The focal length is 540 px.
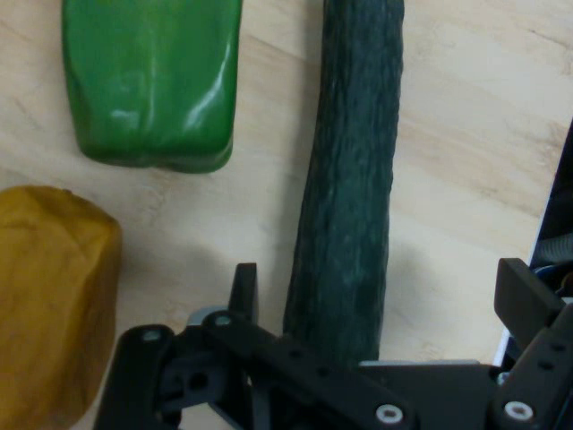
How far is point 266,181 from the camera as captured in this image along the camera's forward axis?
232 mm

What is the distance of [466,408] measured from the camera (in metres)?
0.105

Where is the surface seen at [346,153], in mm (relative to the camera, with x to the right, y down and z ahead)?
(23, -23, 205)

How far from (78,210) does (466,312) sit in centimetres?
16.5

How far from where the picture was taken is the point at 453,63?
0.259 metres

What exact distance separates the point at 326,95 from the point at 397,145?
0.048 metres

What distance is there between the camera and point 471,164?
0.252m

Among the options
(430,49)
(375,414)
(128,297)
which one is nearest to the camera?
(375,414)

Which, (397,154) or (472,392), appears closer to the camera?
(472,392)

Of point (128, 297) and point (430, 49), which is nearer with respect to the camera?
point (128, 297)

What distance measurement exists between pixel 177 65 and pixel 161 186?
6.2cm

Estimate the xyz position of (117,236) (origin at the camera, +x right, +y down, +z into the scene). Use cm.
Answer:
(-5.8, 0.7, 18.7)

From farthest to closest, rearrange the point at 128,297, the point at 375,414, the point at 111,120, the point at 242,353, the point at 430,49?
the point at 430,49 > the point at 128,297 > the point at 111,120 > the point at 242,353 > the point at 375,414

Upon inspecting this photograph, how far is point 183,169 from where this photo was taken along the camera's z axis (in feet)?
0.700

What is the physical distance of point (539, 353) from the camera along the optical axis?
0.370 feet

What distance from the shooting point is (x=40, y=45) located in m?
0.224

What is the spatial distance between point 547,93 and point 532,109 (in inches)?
0.49

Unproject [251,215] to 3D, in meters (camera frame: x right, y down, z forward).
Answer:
(-0.015, 0.000, 0.229)

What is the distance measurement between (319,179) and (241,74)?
2.56 inches

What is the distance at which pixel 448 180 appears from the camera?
0.249 m

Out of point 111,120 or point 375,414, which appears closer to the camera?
point 375,414

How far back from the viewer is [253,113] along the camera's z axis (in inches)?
9.27

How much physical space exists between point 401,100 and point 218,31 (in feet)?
0.341
